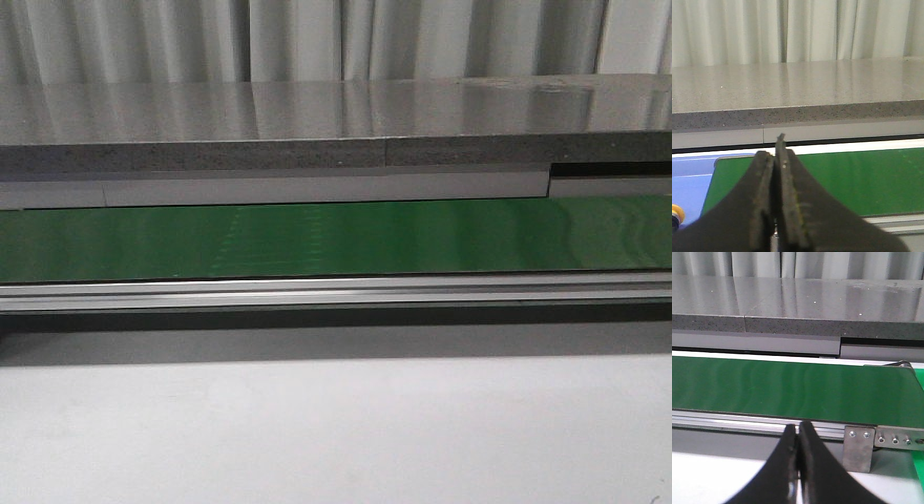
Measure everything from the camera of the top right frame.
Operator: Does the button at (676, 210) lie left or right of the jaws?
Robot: Easy: left.
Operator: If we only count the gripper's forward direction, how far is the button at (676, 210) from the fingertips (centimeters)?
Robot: 21.7 centimeters forward.
